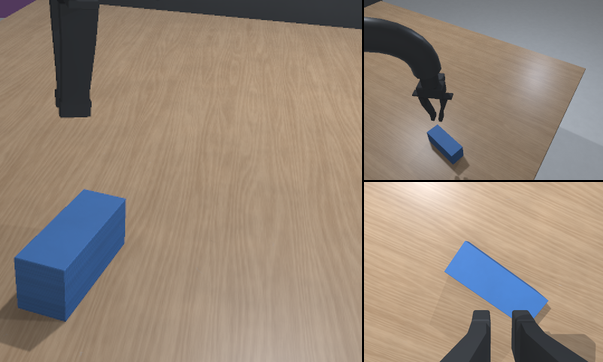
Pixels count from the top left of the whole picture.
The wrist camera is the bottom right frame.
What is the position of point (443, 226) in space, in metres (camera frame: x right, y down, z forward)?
(-0.063, -0.071, 0.258)

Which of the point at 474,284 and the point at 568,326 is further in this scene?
the point at 568,326

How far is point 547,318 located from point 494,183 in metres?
0.234

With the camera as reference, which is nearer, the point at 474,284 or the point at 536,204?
the point at 474,284

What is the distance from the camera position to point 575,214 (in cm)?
25.6

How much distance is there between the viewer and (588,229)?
0.853 feet

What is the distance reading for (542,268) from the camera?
27.0 centimetres

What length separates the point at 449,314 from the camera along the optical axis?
0.282 m

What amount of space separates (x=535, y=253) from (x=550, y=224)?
49 mm

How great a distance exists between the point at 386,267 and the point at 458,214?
0.147 metres

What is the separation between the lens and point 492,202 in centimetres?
25.3

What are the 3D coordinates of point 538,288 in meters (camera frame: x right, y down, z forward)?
(0.092, 0.027, 0.275)

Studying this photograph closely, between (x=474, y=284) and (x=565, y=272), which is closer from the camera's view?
(x=474, y=284)

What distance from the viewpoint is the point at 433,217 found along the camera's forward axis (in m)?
0.256

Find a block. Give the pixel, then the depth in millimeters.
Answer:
(494, 281), 215 millimeters

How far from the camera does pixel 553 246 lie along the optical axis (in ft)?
0.866

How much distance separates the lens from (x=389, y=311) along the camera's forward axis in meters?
0.281

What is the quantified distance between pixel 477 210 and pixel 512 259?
9.5 centimetres
